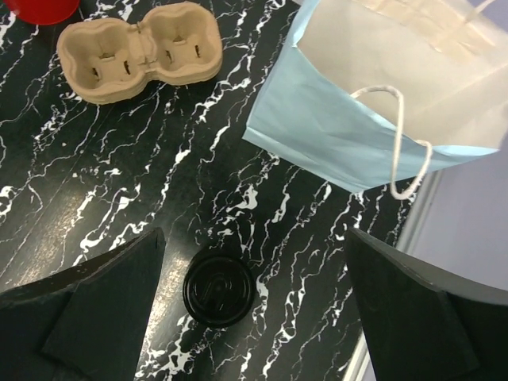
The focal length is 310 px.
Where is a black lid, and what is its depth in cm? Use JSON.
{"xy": [217, 282], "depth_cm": 39.5}
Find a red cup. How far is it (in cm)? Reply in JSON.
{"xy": [51, 13], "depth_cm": 45.6}
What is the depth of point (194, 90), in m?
0.499
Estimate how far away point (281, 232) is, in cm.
49.5
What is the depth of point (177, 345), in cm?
44.7
